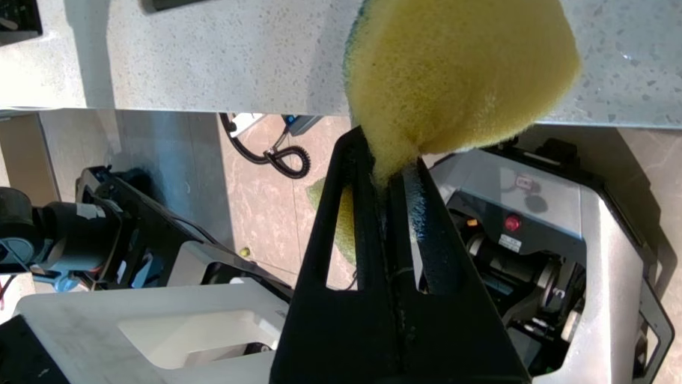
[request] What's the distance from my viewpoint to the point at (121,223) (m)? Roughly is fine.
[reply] Its depth is about 0.65 meters.
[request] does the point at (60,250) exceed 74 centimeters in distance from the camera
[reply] No
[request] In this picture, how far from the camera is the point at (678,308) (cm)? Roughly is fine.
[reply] Roughly 108 centimeters.
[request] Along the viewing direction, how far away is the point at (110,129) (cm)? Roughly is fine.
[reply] 273 centimeters.
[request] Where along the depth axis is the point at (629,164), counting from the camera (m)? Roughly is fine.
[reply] It's roughly 1.08 meters from the lens.
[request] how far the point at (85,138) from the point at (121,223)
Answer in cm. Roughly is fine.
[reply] roughly 273 centimeters
